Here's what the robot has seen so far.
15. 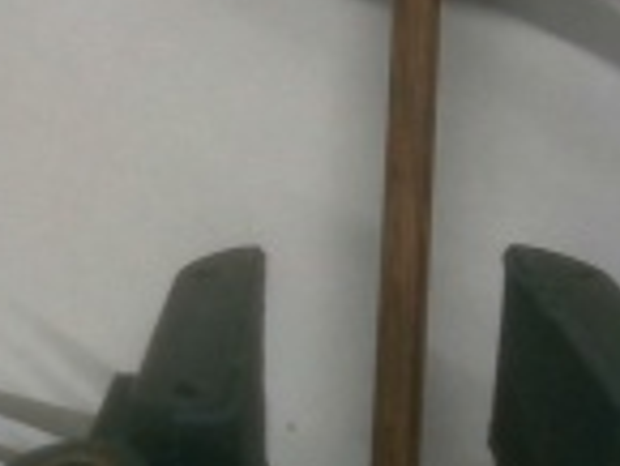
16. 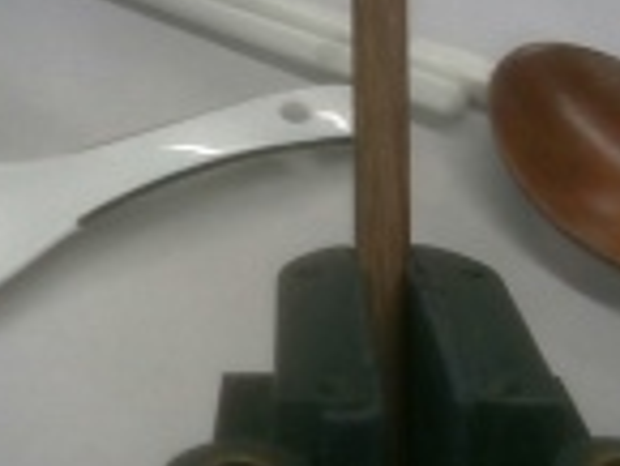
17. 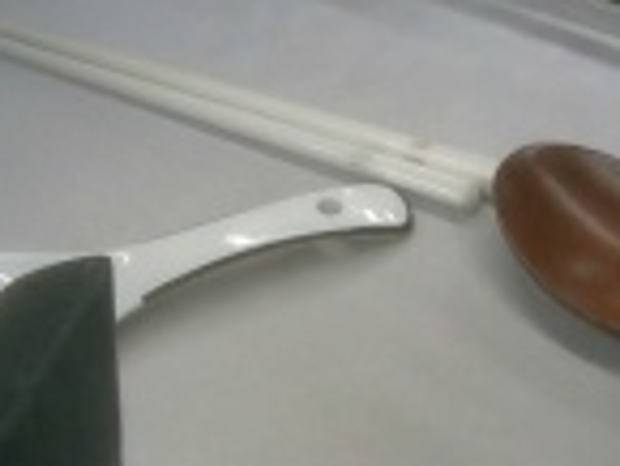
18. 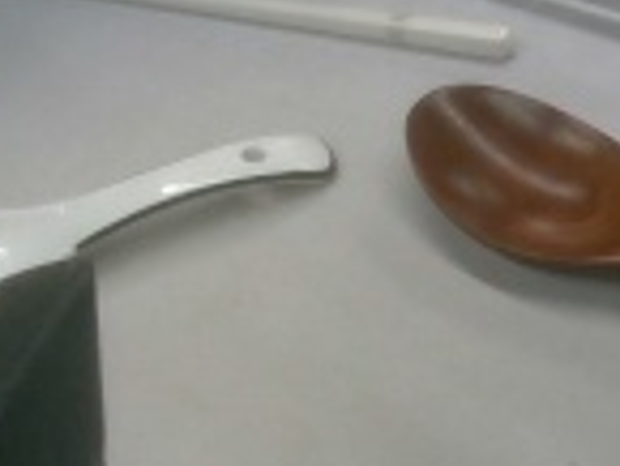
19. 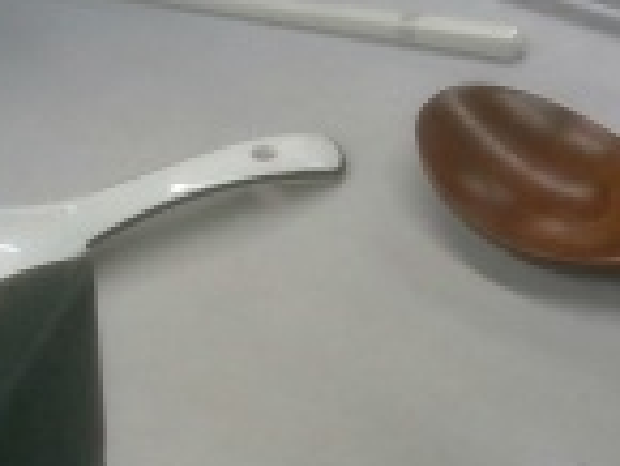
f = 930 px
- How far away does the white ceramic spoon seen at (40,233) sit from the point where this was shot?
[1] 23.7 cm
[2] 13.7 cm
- [1] 23.7 cm
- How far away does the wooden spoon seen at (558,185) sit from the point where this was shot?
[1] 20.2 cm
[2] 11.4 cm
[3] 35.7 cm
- [1] 20.2 cm
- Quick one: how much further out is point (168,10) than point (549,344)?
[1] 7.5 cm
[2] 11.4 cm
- [2] 11.4 cm
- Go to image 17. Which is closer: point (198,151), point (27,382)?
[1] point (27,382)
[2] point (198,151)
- [1] point (27,382)
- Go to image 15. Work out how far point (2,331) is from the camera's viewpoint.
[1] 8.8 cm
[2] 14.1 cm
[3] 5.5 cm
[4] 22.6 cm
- [2] 14.1 cm
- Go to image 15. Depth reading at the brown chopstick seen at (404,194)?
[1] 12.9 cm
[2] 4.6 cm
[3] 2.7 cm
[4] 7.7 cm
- [1] 12.9 cm
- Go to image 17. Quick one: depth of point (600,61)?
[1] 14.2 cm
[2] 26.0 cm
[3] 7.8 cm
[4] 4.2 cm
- [2] 26.0 cm
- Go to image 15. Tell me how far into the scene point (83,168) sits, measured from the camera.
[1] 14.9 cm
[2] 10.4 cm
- [1] 14.9 cm
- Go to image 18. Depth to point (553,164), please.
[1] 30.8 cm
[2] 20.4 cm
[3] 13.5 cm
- [2] 20.4 cm
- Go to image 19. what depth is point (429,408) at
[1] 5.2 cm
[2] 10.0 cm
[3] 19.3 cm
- [3] 19.3 cm
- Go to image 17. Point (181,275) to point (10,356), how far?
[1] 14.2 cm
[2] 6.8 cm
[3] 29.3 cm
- [1] 14.2 cm
